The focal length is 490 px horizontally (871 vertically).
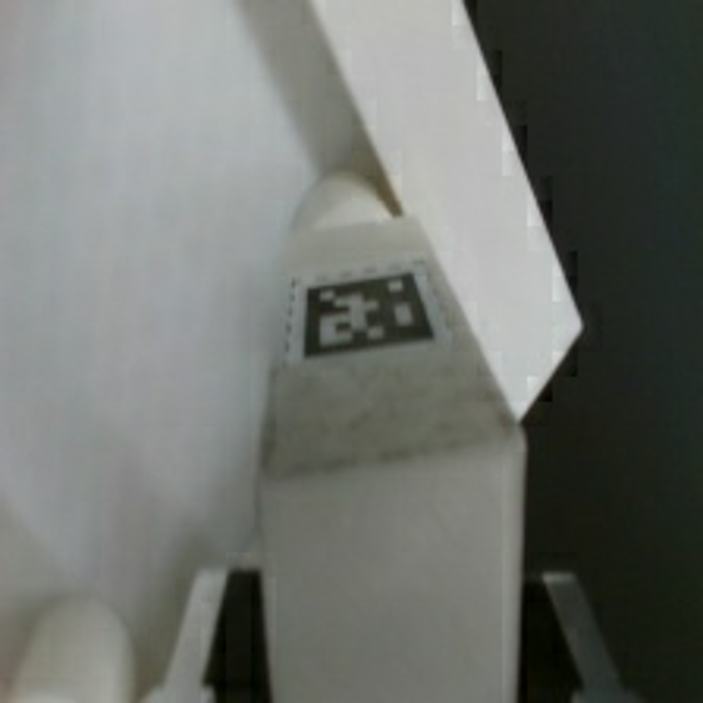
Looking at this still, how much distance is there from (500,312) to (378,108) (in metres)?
0.046

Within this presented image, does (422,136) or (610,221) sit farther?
(610,221)

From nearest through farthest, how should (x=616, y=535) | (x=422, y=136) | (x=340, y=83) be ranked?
1. (x=422, y=136)
2. (x=340, y=83)
3. (x=616, y=535)

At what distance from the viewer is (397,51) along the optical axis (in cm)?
11.7

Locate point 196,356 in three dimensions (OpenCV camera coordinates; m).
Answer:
(-0.049, 0.002, 0.152)

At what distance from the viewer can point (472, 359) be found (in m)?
0.071

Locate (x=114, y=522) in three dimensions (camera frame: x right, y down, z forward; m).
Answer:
(-0.077, 0.032, 0.159)

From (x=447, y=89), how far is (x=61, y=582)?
0.147 metres

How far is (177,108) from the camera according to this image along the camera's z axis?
0.452 feet

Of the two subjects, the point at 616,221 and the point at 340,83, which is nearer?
the point at 340,83

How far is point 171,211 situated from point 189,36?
0.092 feet

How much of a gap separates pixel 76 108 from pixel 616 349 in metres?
0.175

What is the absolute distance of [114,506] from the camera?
0.158 m

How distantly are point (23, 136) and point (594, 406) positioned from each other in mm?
186

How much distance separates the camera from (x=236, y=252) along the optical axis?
0.148 metres

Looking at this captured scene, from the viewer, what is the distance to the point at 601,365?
6.88 inches

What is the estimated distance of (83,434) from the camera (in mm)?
152

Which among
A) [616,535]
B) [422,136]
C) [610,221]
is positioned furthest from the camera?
[616,535]

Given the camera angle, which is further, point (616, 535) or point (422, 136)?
point (616, 535)

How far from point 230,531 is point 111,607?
42 millimetres

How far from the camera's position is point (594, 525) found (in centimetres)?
18.8

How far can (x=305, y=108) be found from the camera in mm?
142

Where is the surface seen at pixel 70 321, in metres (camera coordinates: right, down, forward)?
(-0.083, -0.004, 0.145)
